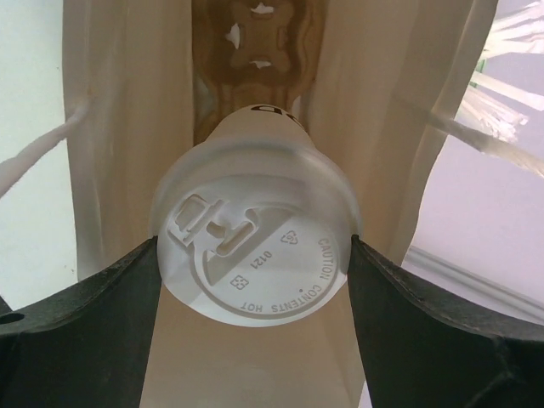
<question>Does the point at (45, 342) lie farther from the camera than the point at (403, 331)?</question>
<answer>no</answer>
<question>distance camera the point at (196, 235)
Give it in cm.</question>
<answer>14.0</answer>
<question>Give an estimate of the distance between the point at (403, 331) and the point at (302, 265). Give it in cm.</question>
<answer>5.8</answer>
